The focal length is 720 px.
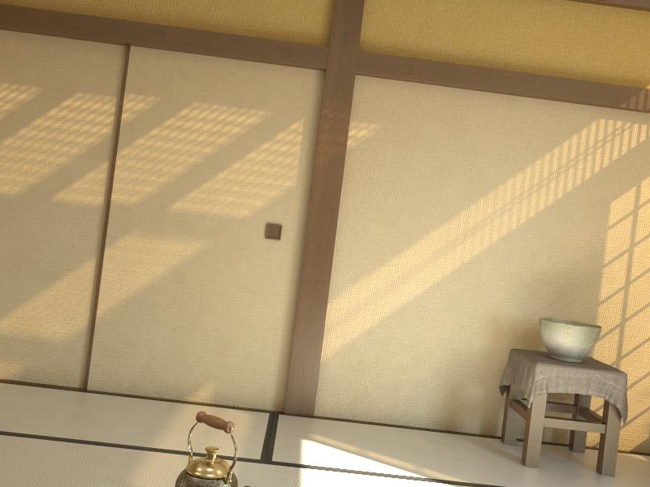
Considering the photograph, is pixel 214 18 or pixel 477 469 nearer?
pixel 477 469

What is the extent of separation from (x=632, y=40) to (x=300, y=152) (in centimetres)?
232

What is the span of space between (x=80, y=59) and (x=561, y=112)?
3150 mm

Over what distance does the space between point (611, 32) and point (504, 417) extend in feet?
8.59

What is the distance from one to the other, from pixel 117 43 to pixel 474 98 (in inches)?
91.9

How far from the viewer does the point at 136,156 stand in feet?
15.2

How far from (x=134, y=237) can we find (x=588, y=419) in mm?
3045

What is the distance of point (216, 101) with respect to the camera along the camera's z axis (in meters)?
4.65

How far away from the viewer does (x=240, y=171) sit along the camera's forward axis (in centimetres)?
466

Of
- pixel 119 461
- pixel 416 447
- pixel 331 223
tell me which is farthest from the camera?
pixel 331 223

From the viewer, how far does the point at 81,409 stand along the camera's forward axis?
416 cm

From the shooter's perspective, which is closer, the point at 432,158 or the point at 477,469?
the point at 477,469

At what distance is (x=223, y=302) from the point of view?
4673 mm

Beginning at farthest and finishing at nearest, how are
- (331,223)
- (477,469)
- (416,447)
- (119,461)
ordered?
(331,223) → (416,447) → (477,469) → (119,461)

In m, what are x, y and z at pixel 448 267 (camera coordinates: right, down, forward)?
(0.81, 0.16, 4.70)

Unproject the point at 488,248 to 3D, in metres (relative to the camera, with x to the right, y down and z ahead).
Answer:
(1.07, 0.03, 4.71)

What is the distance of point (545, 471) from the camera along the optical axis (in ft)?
13.2

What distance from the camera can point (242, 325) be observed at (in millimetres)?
4678

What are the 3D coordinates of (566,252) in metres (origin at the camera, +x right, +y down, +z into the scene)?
(1.59, 0.06, 4.72)

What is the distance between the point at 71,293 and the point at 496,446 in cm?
285

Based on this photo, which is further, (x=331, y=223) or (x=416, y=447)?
(x=331, y=223)

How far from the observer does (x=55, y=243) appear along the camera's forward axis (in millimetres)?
4665

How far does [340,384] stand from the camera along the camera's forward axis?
4.70m
